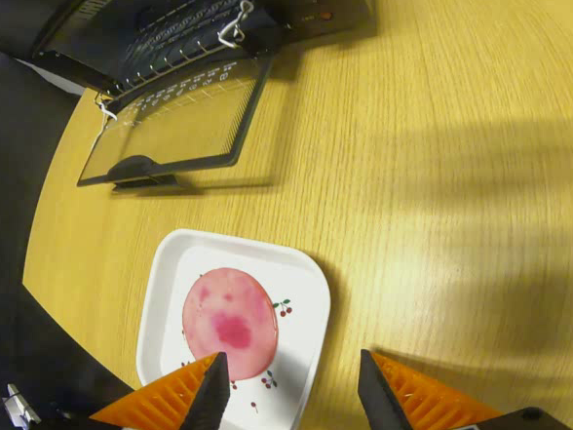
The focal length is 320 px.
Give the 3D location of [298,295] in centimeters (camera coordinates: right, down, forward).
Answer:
(0.7, 5.3, 17.8)

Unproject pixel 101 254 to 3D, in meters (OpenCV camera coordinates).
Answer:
(-0.218, 0.050, 0.329)

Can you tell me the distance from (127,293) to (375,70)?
0.31 m

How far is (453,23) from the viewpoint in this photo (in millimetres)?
170

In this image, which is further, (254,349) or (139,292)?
(139,292)

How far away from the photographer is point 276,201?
0.21m

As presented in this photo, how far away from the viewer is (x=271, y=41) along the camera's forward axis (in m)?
0.21

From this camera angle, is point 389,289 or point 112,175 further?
point 112,175

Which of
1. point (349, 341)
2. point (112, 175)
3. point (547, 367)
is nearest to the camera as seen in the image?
point (547, 367)

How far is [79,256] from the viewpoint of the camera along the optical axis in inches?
14.67

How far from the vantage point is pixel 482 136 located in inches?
5.74

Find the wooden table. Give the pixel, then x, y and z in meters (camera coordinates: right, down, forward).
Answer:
(494, 165), at (0.107, -0.032, 0.139)

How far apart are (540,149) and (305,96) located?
0.16m

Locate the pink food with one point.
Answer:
[229,323]

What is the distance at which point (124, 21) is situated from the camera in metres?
0.32

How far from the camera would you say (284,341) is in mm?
176

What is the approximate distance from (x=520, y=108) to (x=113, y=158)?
337 mm

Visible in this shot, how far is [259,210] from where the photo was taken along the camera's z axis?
21.4 centimetres

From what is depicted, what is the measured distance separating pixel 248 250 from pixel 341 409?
12.5 cm
